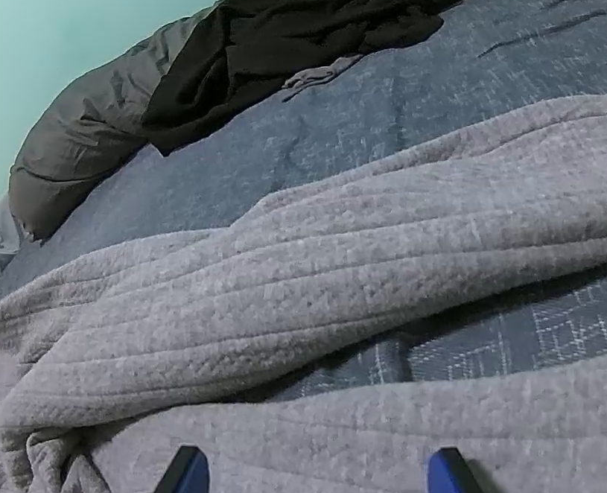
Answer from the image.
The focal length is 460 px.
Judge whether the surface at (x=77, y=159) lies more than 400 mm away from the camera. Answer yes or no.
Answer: yes
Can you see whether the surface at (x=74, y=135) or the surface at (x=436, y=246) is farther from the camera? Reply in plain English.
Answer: The surface at (x=74, y=135) is further.
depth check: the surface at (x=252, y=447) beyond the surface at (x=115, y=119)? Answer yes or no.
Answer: no
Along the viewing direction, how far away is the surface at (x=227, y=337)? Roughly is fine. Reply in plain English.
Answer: Roughly 182 mm.
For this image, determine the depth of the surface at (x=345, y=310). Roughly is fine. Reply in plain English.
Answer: Around 169 mm.
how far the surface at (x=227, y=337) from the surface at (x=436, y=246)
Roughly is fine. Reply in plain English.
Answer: Close to 89 mm.
